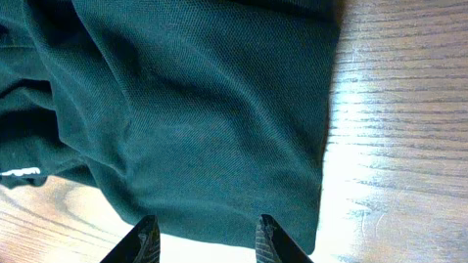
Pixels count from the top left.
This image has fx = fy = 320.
end-effector offset to the dark fabric located at (143, 72) (inches; positive means right and down and forward) = [-1, -1, 3]
